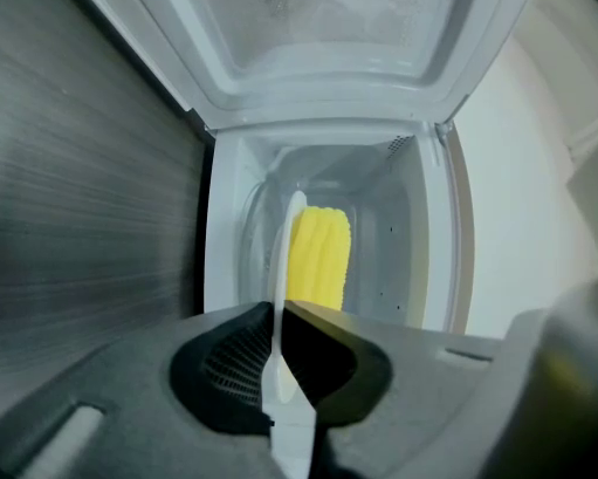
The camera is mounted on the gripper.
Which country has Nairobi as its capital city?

Kenya

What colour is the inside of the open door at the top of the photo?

White or pale grey

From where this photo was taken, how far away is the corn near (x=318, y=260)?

Estimated at 6 inches.

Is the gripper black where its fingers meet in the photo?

Yes, it is black

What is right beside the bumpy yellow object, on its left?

A long, thin white object is right next to it on its left.

